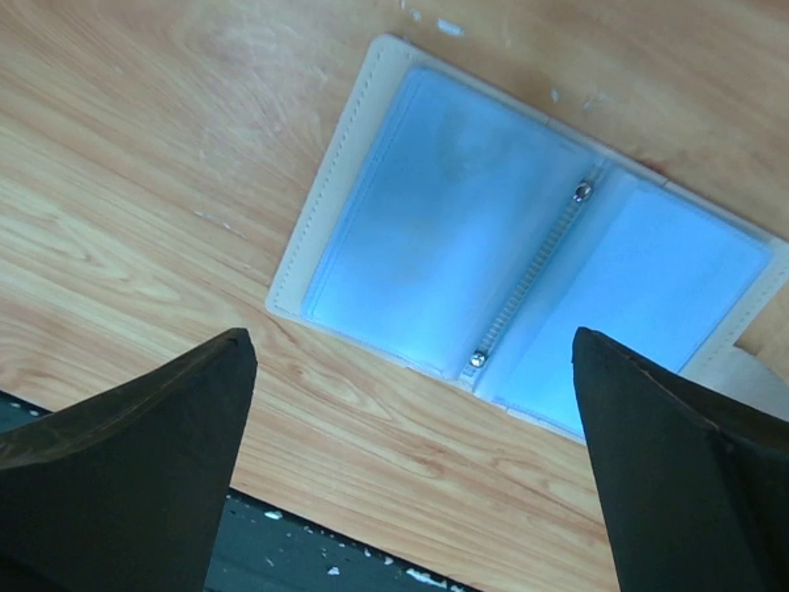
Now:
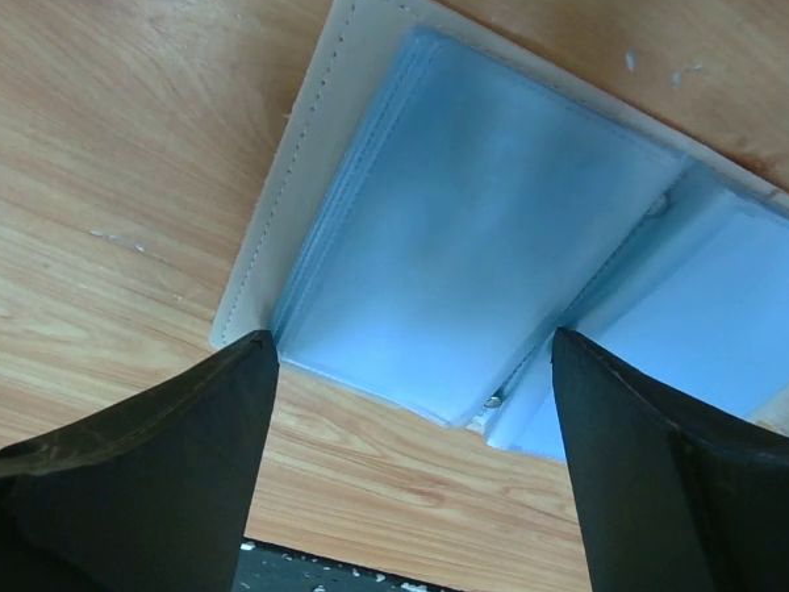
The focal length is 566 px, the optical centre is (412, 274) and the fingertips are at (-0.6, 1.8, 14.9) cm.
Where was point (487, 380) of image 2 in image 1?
[467, 337]
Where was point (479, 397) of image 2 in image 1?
[463, 354]
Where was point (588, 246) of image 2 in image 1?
[537, 221]
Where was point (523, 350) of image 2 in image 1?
[496, 313]
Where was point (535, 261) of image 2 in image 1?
[496, 234]
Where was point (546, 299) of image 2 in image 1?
[508, 268]
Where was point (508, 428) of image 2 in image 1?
[490, 386]
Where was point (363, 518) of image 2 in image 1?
[376, 489]
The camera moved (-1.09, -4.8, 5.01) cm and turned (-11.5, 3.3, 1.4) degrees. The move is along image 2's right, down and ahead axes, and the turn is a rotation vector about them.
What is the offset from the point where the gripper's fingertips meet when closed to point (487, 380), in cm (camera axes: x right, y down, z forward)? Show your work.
In image 1: (467, 337)
Lens distortion: small
Without the rotation = (467, 337) rotated by (11.5, -3.3, -1.4) degrees = (434, 222)
Disparity in y = 222 - 380 = -158 px
Pixels from centre = 222 - 274 = -52 px
Depth = (focal length * move down - pixels from centre * move ahead) / disparity = (566 * (-4.8) - (-52) * 5.01) / (-158) = (-2716.8 - (-260.52)) / (-158) = -2456.28 / (-158) = 15.5 cm
Right of the camera = (x - centre x) * depth / focal length = (487 - 412) * 15.5 / 566 = 2.1 cm
Down from the camera = (y - centre y) * depth / focal length = (380 - 274) * 15.5 / 566 = 2.9 cm
Offset = (right, down, depth) - fingertips = (2.1, 2.9, 15.5) - (-0.6, 1.8, 14.9) = (2.7, 1.1, 0.6) cm
Between the fingers? maybe
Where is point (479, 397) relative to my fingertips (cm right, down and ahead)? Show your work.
In image 1: (463, 354)
Lens distortion: small
Without the rotation = (463, 354) rotated by (11.5, -3.3, -1.4) degrees = (430, 239)
Disparity in y = 239 - 397 = -158 px
Pixels from centre = 239 - 274 = -35 px
Depth = (focal length * move down - pixels from centre * move ahead) / disparity = (566 * (-4.8) - (-35) * 5.01) / (-158) = (-2716.8 - (-175.35)) / (-158) = -2541.45 / (-158) = 16.1 cm
Right of the camera = (x - centre x) * depth / focal length = (479 - 412) * 16.1 / 566 = 1.9 cm
Down from the camera = (y - centre y) * depth / focal length = (397 - 274) * 16.1 / 566 = 3.5 cm
Offset = (right, down, depth) - fingertips = (1.9, 3.5, 16.1) - (-0.6, 1.8, 14.9) = (2.5, 1.7, 1.2) cm
Between the fingers? no
